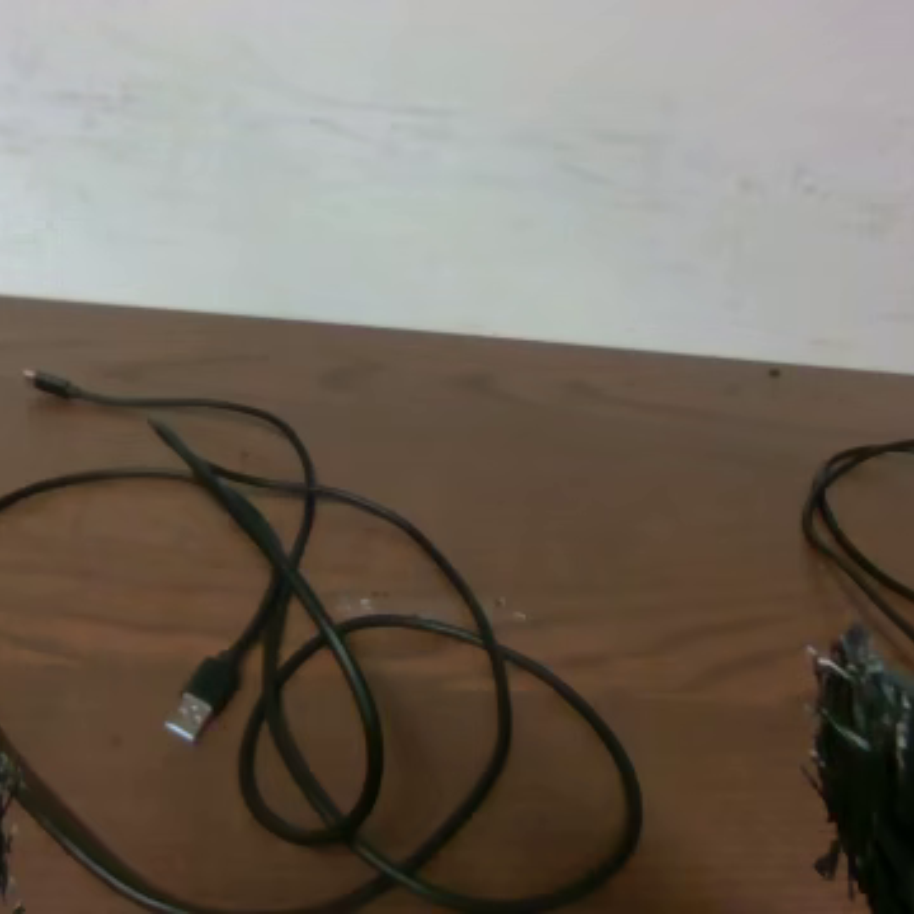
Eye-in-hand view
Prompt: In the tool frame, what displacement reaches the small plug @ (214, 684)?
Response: 6.4 cm left, 13.3 cm down and 16.9 cm forward

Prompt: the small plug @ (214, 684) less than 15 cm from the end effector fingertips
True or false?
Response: false

